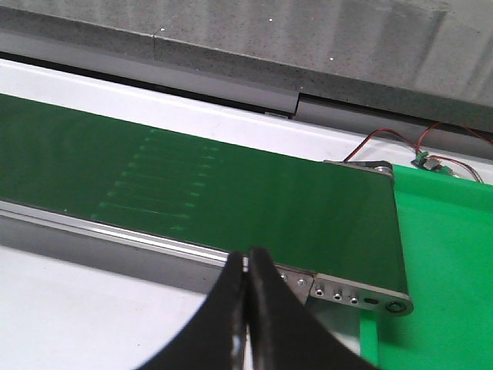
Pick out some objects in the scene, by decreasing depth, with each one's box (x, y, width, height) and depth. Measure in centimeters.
- green mat: [0, 96, 493, 274], 36.7 cm
- green mat: [0, 96, 407, 198], 35.1 cm

